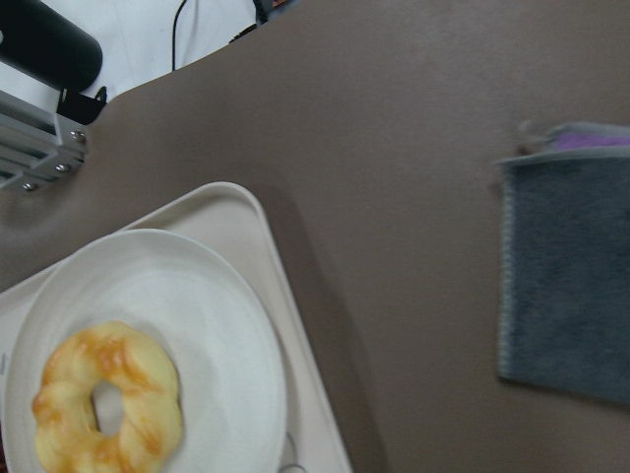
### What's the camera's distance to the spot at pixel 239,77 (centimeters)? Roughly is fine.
It's about 31 cm away.

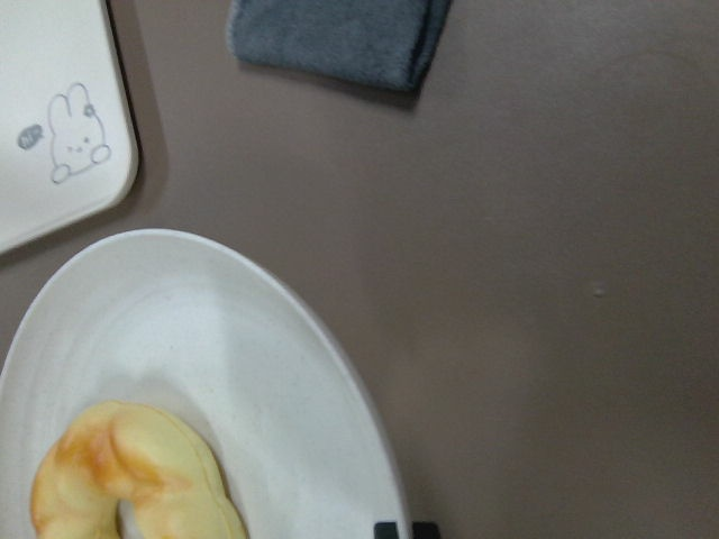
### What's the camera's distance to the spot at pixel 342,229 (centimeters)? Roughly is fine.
It's about 30 cm away.

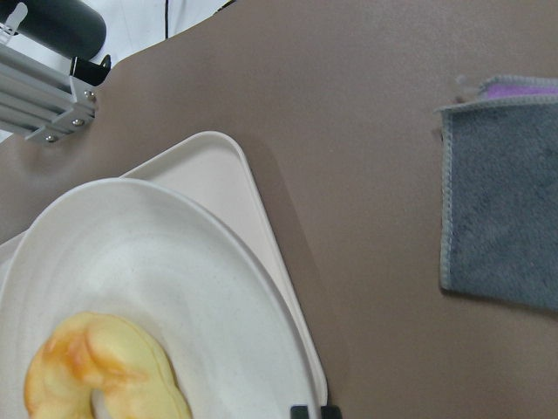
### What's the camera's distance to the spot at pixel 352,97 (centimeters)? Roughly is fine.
It's about 29 cm away.

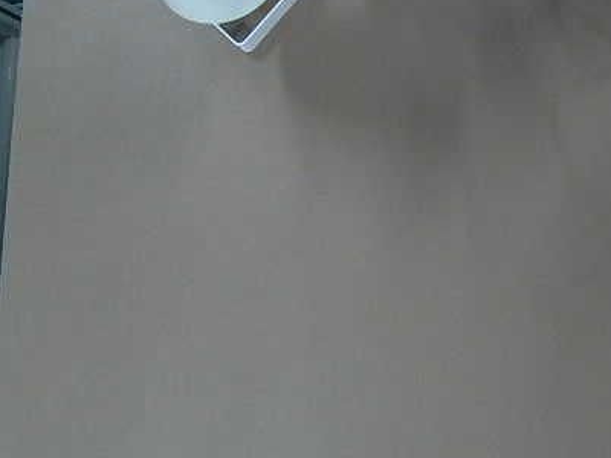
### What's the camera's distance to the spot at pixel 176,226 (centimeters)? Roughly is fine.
It's about 47 cm away.

